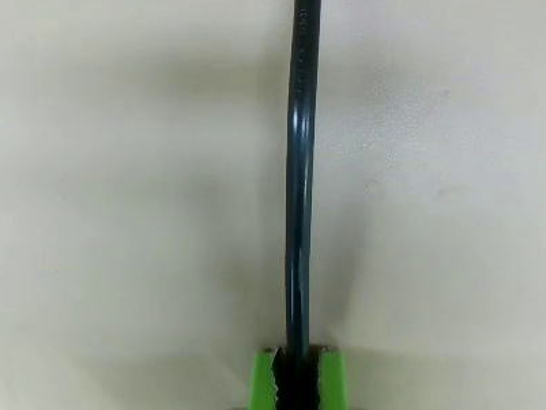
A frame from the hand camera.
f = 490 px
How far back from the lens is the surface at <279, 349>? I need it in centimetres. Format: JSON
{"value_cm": 15.1}

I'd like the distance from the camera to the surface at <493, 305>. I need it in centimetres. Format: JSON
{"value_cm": 14.5}

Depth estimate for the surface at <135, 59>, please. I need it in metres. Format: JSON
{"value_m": 0.137}

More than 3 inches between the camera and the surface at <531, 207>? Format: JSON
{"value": true}

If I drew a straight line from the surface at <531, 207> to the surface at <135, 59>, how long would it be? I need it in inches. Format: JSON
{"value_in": 5.0}

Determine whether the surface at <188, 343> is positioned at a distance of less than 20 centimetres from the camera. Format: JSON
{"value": true}

